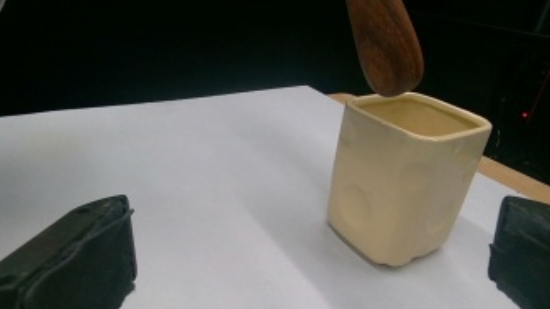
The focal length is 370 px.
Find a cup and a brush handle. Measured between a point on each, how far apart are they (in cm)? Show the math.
Cup: pixel (411, 141), depth ≈ 22.0 cm
Brush handle: pixel (383, 27), depth ≈ 18.7 cm
Offset across the image ≈ 6.1 cm
Depth offset = 22.0 - 18.7 = 3.3 cm
Straight-line distance = √(offset across the image² + depth offset²) = √(6.1² + 3.3²) = 6.9 cm
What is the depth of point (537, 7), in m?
1.614
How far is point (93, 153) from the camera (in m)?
0.393
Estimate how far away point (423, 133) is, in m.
0.296
